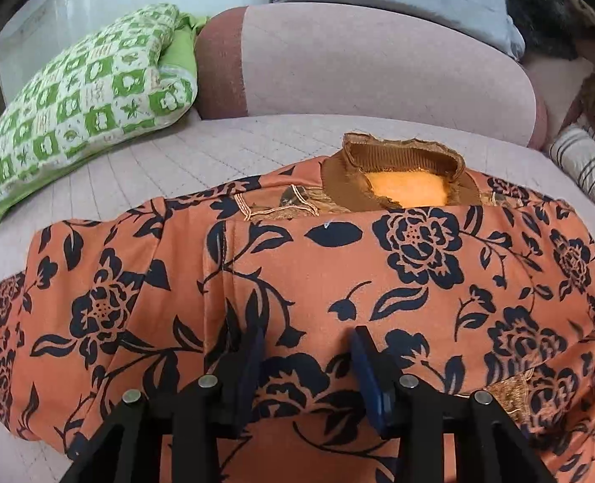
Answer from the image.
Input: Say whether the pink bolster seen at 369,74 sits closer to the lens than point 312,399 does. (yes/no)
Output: no
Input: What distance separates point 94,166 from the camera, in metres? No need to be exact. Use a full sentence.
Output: From the lens, point 94,166 is about 0.25 m away.
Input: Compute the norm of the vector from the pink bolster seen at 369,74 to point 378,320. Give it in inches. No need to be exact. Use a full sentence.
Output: In the real scene, the pink bolster seen at 369,74 and point 378,320 are separated by 16 in, point to point.
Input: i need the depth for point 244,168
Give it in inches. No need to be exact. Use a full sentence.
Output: Point 244,168 is at a depth of 8 in.
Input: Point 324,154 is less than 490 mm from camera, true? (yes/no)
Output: yes
